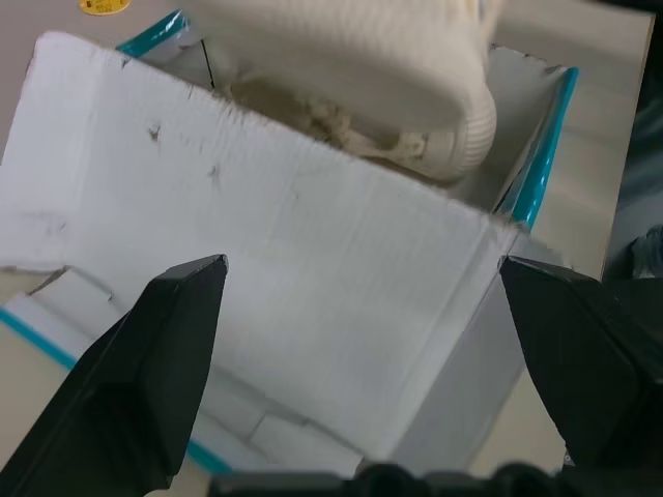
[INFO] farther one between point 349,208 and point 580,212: point 580,212
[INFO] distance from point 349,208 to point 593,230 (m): 0.195
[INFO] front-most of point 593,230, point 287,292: point 287,292
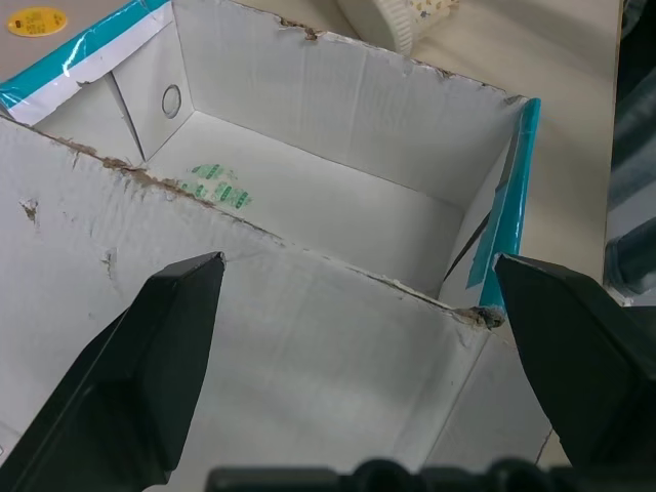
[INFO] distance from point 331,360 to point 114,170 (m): 0.096
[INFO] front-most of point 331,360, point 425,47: point 331,360
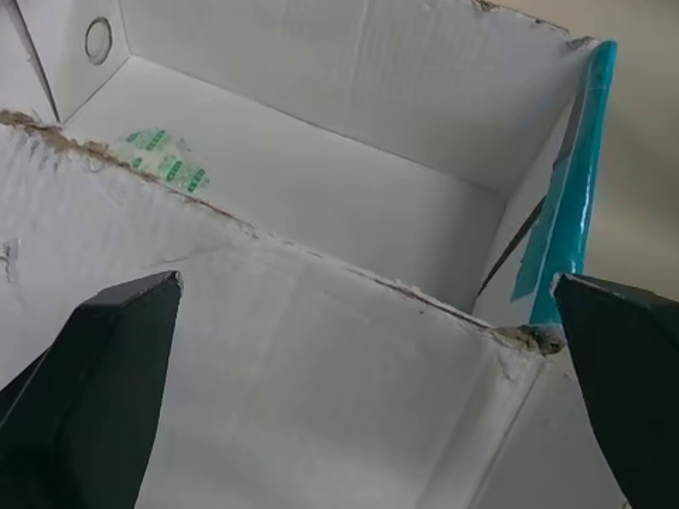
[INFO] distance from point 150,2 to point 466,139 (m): 0.158
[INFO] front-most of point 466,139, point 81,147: point 81,147
